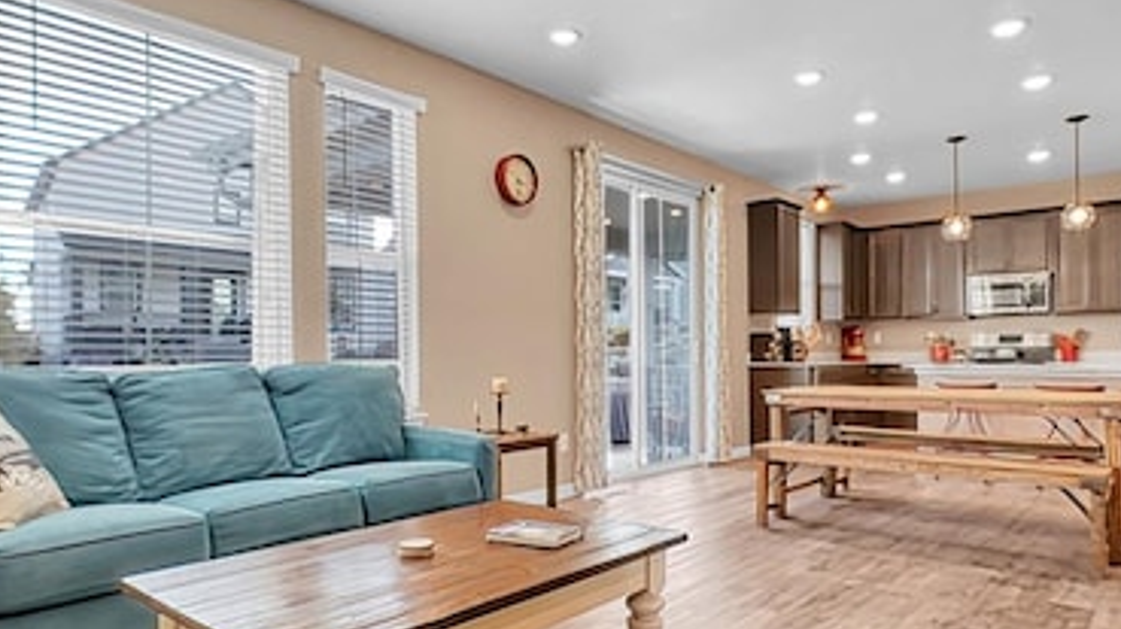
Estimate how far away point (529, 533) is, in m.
2.291
